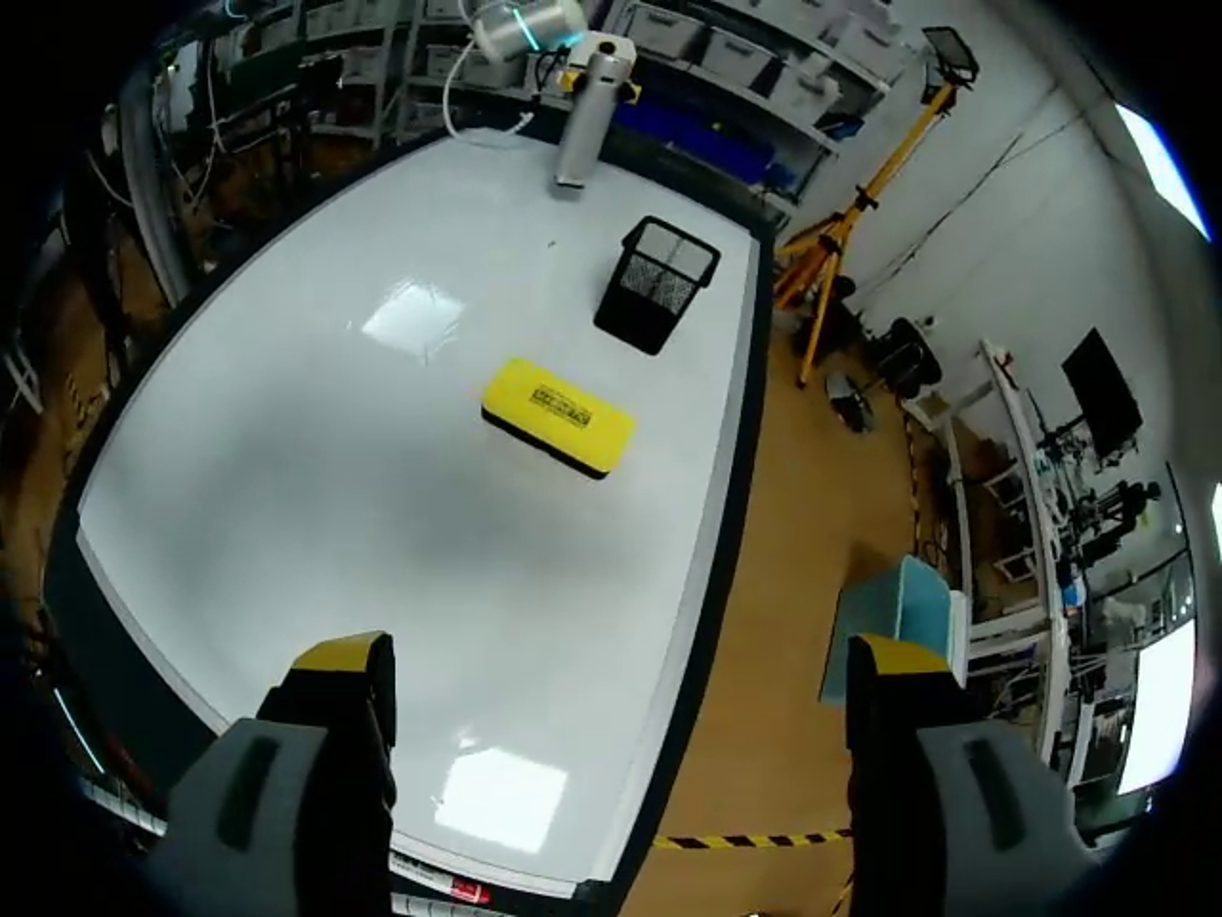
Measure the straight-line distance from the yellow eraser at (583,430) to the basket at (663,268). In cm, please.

14.6

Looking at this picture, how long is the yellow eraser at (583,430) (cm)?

11.0

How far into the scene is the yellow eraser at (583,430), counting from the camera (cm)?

28.6

